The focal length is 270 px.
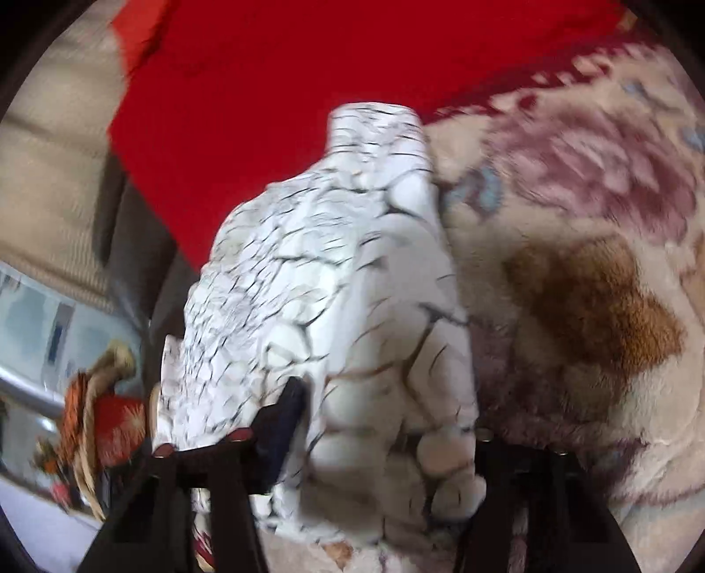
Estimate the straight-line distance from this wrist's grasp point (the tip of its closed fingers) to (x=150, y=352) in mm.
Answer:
832

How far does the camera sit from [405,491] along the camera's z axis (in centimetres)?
6.1

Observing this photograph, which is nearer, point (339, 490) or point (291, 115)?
point (339, 490)

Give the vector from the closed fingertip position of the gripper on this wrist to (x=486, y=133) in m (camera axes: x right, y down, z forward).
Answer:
(0.090, -0.161, 0.015)

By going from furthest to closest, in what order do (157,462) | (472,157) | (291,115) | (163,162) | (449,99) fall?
(163,162) > (291,115) > (449,99) > (472,157) > (157,462)

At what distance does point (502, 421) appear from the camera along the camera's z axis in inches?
3.31

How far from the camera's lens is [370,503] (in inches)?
2.50

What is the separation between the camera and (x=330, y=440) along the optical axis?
76 millimetres

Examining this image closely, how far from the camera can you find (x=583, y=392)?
0.215 ft

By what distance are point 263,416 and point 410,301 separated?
6.3 cm

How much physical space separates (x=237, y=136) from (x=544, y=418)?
419mm

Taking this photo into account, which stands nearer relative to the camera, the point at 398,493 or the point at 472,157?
the point at 398,493

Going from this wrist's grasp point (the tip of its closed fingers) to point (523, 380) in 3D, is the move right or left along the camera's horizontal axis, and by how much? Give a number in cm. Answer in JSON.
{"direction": "right", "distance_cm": 6.0}

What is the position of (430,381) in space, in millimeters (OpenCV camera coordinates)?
(20, 19, 71)

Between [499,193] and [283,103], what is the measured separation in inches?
11.55

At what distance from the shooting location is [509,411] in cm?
8.4

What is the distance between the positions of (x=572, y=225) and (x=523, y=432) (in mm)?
93

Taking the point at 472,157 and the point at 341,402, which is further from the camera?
the point at 472,157

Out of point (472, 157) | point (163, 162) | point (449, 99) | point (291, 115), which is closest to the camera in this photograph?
point (472, 157)

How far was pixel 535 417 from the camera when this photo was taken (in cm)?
7.6

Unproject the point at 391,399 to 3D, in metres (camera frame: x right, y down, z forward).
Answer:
(0.010, 0.025, 0.074)

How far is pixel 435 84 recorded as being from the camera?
8.18 inches

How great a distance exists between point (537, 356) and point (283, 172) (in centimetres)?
33.5

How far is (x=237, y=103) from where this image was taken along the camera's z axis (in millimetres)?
261

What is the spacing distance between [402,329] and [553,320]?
0.199 ft

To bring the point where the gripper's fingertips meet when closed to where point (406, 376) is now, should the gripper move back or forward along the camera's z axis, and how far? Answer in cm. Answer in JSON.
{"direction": "back", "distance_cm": 5.5}

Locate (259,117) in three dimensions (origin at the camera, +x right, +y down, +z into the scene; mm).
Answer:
(-127, -252, 270)
